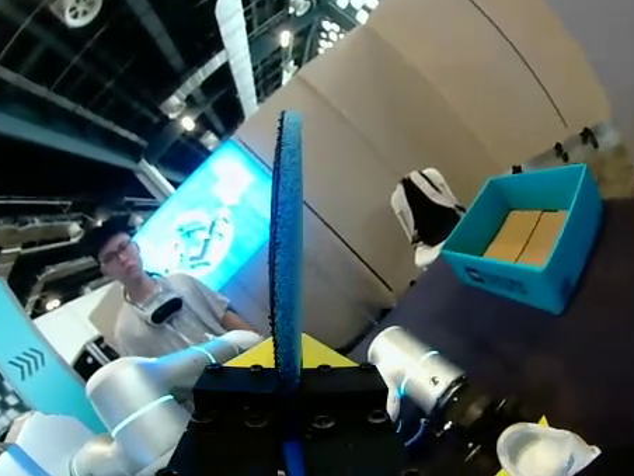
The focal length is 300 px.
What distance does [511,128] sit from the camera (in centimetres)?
192.6

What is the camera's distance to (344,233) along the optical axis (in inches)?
83.63

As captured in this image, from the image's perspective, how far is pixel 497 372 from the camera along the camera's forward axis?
47.7 centimetres

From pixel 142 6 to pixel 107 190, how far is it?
4.027 m

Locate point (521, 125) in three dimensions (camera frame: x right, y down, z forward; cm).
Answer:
(167.3, -87.3, 184.5)

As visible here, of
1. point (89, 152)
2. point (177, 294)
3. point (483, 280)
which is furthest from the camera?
point (89, 152)

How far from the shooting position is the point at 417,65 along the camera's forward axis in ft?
6.567

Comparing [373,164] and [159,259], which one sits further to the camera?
[373,164]

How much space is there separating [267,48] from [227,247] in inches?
216.76

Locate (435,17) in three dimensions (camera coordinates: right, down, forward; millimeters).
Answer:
(915, -1588, 1593)

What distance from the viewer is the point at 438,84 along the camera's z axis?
203.7 centimetres

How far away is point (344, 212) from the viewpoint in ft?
6.894

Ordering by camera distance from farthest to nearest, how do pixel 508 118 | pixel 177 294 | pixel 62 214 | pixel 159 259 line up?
pixel 62 214 > pixel 508 118 > pixel 159 259 > pixel 177 294

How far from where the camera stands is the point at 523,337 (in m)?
0.481

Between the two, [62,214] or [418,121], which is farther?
[62,214]

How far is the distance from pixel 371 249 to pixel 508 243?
4.763 ft

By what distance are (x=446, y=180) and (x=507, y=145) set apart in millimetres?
697

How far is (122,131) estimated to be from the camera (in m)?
4.798

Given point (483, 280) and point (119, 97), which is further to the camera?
point (119, 97)

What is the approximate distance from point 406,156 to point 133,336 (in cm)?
204.9

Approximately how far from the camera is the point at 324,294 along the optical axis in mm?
2137

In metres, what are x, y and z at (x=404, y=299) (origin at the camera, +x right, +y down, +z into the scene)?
(0.306, 0.214, 0.983)

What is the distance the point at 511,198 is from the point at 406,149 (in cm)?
143.6
